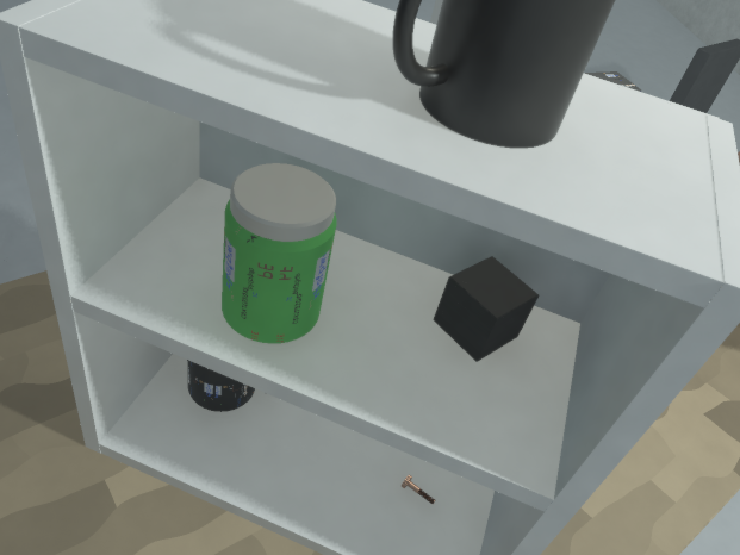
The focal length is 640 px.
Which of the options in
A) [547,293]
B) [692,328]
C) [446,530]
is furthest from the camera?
[446,530]

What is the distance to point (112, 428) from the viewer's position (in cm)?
63.5

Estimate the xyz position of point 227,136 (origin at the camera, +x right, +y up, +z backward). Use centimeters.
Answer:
(-12.8, 12.6, -57.2)

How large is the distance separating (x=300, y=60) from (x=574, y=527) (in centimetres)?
55.1

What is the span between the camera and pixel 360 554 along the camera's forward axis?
590mm

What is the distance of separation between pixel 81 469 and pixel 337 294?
1.033ft

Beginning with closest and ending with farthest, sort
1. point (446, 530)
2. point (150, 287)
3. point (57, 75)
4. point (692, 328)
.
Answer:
point (692, 328), point (57, 75), point (150, 287), point (446, 530)

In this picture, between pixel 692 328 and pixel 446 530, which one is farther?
pixel 446 530

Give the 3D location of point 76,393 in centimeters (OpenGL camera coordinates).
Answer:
(-26.2, -10.4, -57.2)

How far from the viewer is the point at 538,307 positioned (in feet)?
1.863

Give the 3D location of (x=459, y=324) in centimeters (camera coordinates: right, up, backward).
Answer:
(7.1, -3.7, -50.7)

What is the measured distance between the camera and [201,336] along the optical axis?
47.6 cm

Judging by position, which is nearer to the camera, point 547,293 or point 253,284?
point 253,284

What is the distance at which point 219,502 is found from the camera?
23.92 inches

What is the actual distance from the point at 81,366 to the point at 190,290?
4.87 inches

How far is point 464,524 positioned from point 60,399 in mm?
433

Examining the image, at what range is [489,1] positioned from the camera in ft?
0.985

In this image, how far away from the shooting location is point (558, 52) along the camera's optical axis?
309 millimetres

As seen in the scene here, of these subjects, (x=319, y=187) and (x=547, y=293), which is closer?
(x=319, y=187)

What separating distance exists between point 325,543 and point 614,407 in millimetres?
329

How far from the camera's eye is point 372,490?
639mm

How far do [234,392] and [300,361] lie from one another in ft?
0.653

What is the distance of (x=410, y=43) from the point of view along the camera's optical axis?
30.8 centimetres
